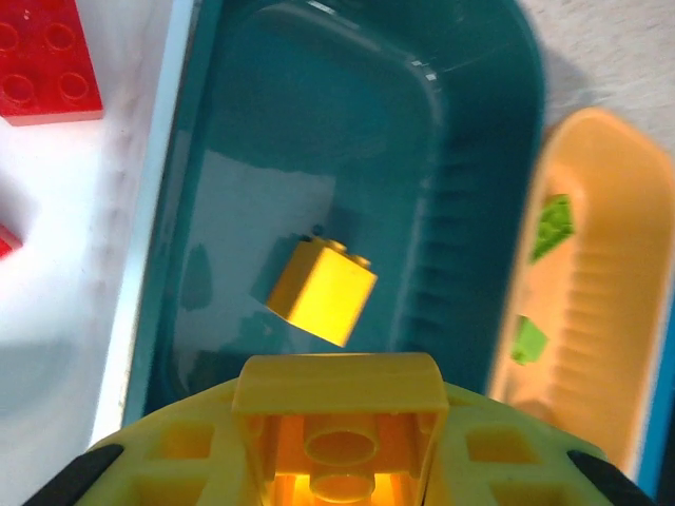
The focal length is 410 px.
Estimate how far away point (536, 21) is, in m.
0.286
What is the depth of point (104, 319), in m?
0.175
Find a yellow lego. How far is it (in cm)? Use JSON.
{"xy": [322, 290], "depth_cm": 18.9}
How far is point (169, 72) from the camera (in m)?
0.122
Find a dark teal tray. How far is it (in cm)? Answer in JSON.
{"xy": [373, 125], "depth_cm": 22.8}
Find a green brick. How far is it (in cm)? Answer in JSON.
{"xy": [531, 343], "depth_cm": 26.0}
